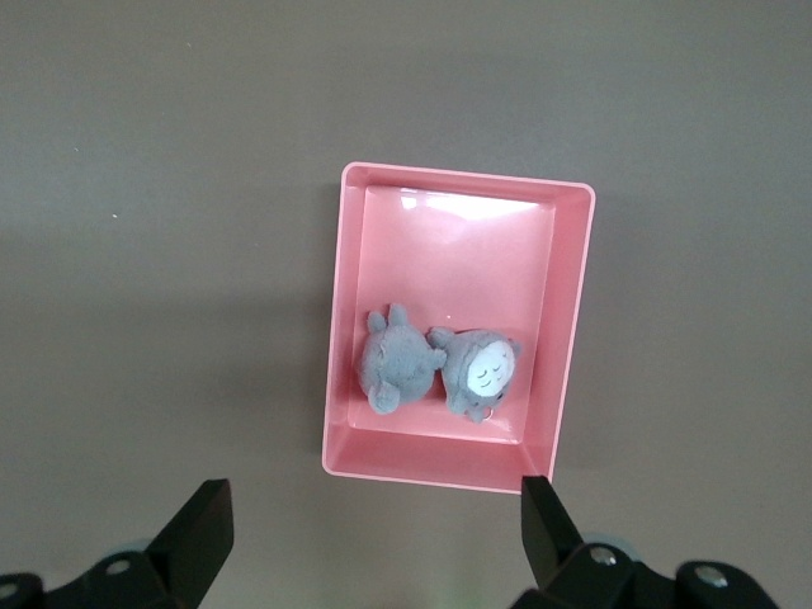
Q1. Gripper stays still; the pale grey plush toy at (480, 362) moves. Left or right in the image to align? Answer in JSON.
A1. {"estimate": "left"}

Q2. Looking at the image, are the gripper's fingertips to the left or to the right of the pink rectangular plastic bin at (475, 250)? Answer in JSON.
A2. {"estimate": "left"}

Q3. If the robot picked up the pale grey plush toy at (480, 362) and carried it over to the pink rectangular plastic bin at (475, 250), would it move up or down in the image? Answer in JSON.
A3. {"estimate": "up"}

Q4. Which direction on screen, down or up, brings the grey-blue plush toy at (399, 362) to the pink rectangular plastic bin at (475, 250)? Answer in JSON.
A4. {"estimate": "up"}

